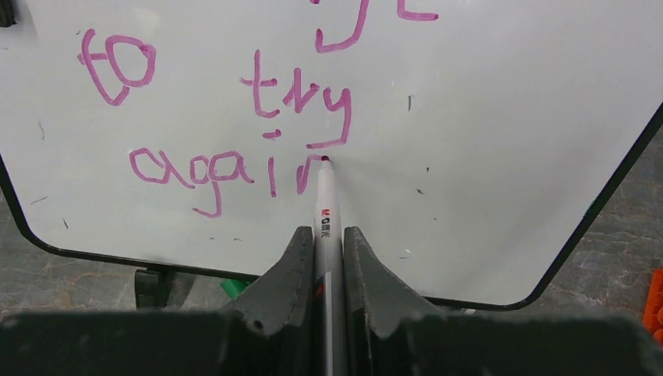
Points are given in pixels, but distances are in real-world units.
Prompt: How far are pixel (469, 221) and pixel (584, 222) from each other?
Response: About 54mm.

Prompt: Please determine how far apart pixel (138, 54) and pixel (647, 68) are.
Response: That's roughly 195mm.

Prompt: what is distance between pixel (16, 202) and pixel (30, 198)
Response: It's about 9mm.

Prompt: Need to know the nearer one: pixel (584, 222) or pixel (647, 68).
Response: Pixel (647, 68) is the nearer one.

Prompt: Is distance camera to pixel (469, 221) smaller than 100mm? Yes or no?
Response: No

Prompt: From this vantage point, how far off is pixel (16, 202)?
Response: 214mm.

